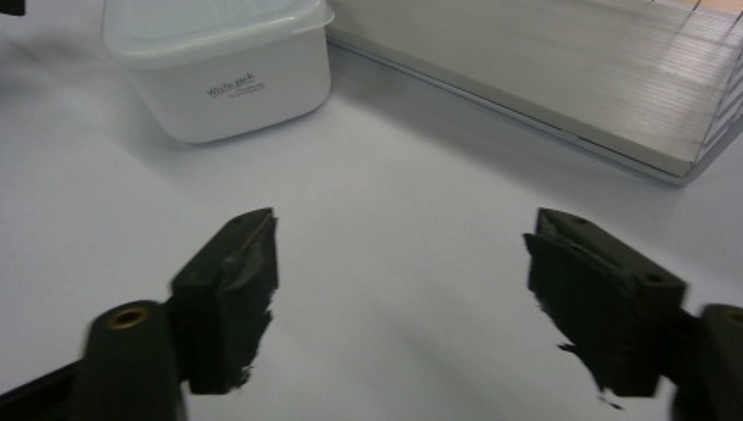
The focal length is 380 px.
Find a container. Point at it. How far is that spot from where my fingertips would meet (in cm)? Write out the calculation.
Where the fingertips would meet: pixel (401, 232), depth ≈ 11.2 cm
Container: pixel (218, 67), depth ≈ 19.0 cm
Forward = object depth - fingertip depth = 19.0 - 11.2 = 7.8 cm
Right of the fingertips ≈ -8.5 cm
Down from the fingertips ≈ -7.8 cm
Straight-line distance = √(forward² + right² + down²) = √(7.8² + (-8.5)² + (-7.8)²) = 13.9 cm
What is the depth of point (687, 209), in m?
0.184
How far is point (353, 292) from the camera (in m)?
0.168
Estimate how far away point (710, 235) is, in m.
0.174
